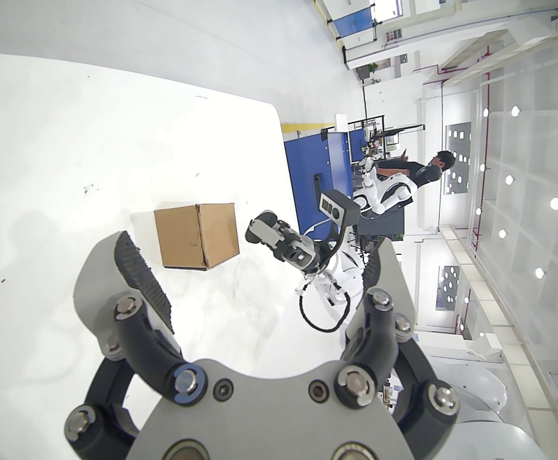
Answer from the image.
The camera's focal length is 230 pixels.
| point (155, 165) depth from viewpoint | 0.31 m |
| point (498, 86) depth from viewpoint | 5.16 m |
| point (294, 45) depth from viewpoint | 3.02 m |
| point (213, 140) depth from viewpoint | 0.43 m |
